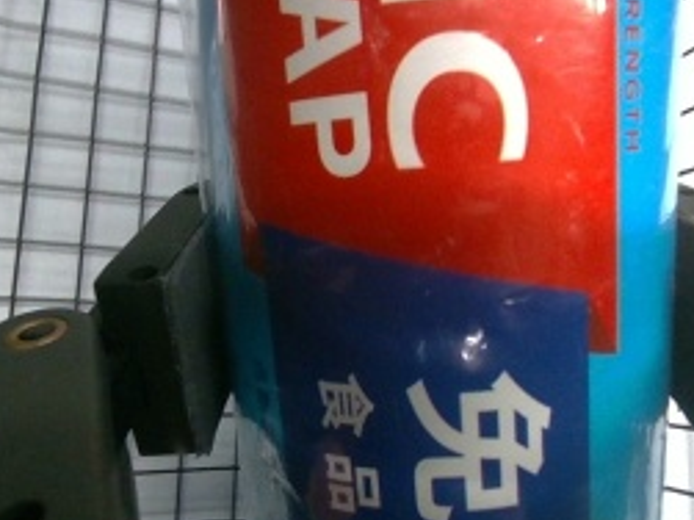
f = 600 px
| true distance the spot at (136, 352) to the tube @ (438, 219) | 4.7 centimeters |
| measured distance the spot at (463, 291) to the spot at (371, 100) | 2.2 centimeters |
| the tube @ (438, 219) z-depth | 6.4 centimeters |
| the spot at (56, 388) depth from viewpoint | 7.0 centimeters |
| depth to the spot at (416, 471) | 6.9 centimeters |
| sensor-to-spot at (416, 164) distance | 6.3 centimeters |
